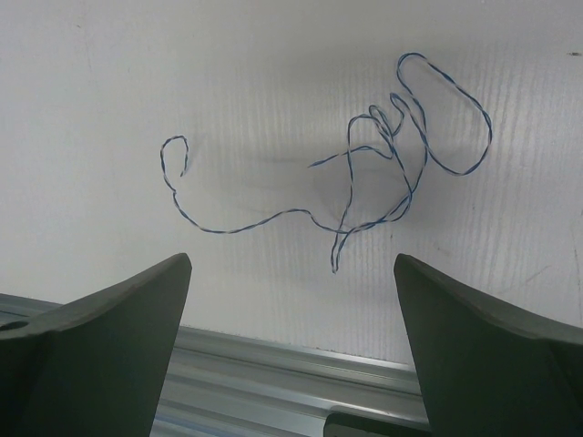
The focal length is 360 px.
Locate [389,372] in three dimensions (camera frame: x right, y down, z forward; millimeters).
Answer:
(65, 100, 236)

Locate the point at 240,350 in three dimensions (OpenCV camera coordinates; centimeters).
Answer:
(-4.1, 9.9, 27.4)

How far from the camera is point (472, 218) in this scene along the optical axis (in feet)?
0.634

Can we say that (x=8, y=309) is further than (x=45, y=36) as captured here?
Yes

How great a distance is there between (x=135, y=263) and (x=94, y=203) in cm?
5.8

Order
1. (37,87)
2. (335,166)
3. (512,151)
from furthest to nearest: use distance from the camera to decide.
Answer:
(37,87)
(335,166)
(512,151)

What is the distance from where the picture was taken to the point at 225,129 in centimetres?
22.7

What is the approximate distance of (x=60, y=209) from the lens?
0.295 metres

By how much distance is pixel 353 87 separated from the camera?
195 millimetres

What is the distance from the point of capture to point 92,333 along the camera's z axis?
0.261ft

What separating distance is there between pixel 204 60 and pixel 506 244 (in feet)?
0.677

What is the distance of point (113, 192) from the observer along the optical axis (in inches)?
10.67

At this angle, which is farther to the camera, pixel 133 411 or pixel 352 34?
pixel 352 34

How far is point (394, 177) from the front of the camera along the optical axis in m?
0.201

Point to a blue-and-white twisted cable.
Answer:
[273, 217]

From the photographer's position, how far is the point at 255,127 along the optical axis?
0.722 feet

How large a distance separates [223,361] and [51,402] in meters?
0.228

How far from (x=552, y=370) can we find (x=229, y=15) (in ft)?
0.735
